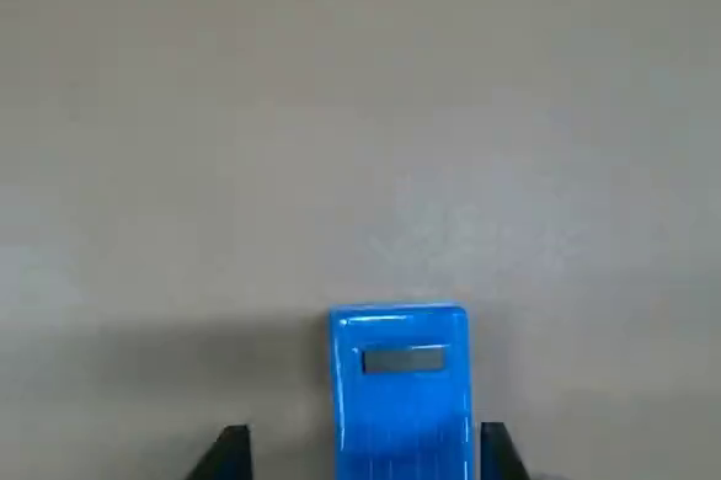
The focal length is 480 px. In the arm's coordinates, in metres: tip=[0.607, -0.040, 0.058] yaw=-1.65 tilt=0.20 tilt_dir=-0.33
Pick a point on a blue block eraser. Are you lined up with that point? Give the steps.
Blue block eraser: at (400, 356)
Spot straight below the gripper: (369, 422)
Offset right in the picture ≈ 0.011 m
Offset up in the picture ≈ 0.024 m
Picture right, in the arm's axes = (cos(yaw), sin(yaw)) = (cos(-1.65), sin(-1.65)) = (-0.079, -0.997)
Picture up, in the arm's axes = (-sin(yaw), cos(yaw)) = (0.997, -0.079)
Move = offset right × picture right + offset up × picture up = 0.011 × (-0.079, -0.997) + 0.024 × (0.997, -0.079) = (0.023, -0.013) m
Goal = tip + move = (0.607, -0.040) + (0.023, -0.013) = (0.630, -0.053) m
Length of the move = √(0.023² + (-0.013)²) = 0.026 m
Lined up (within 0.02 m)? 0.026 ≥ 0.02, so no
